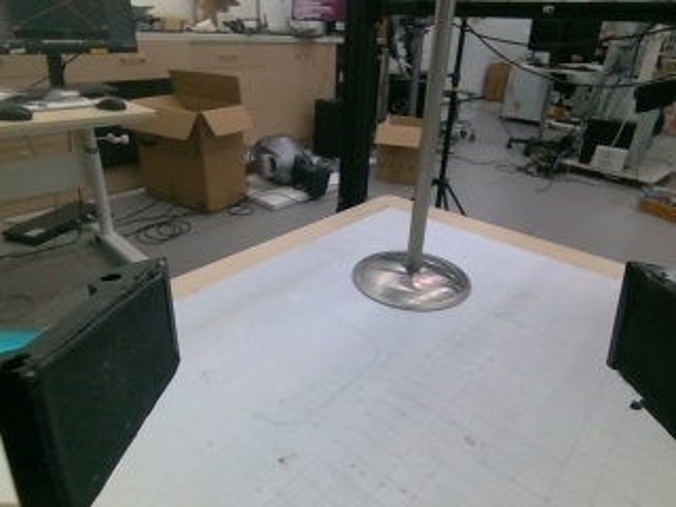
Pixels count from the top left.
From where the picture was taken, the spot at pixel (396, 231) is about 714 mm away.
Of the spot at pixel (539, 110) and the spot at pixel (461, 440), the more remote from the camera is the spot at pixel (539, 110).
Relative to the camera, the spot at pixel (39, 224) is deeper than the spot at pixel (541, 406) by 1714 mm.
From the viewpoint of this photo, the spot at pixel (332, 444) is 348 mm away.
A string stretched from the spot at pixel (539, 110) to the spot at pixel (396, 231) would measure 4283 mm.
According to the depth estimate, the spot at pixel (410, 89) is 3975 mm from the camera.
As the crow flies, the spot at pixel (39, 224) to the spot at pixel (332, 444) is 2238 mm.
